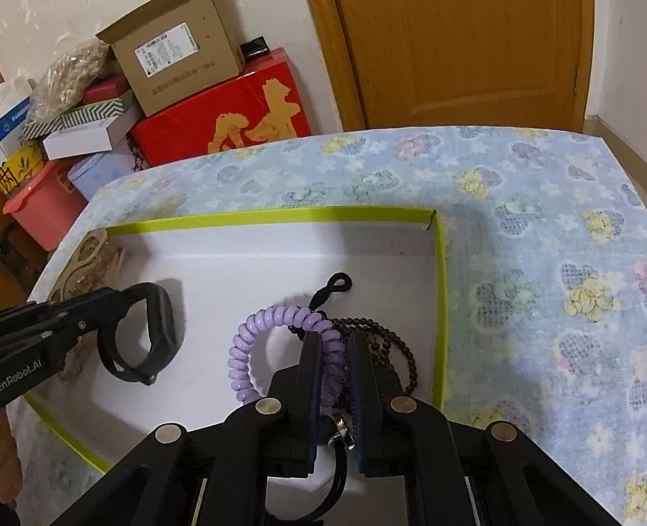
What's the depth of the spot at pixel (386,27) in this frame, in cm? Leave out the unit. 63.2
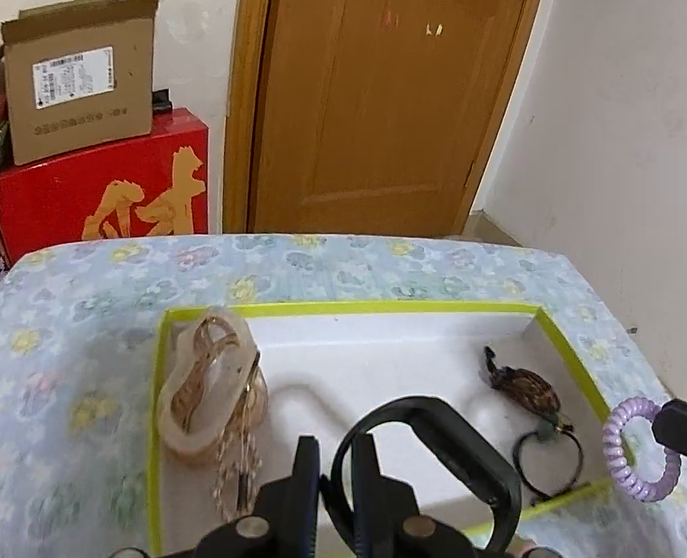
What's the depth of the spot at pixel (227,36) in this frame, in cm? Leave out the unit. 70.9
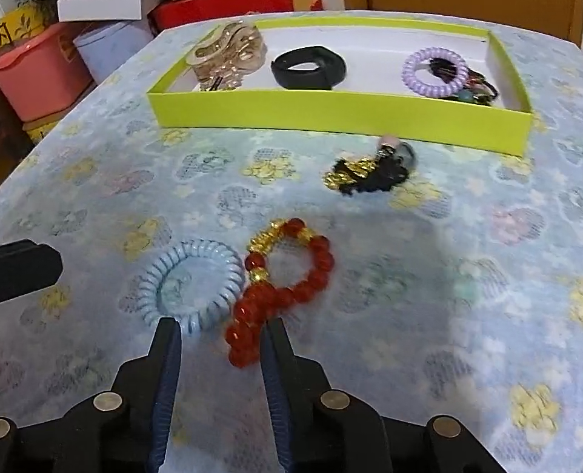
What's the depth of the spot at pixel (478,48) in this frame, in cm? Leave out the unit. 28.8
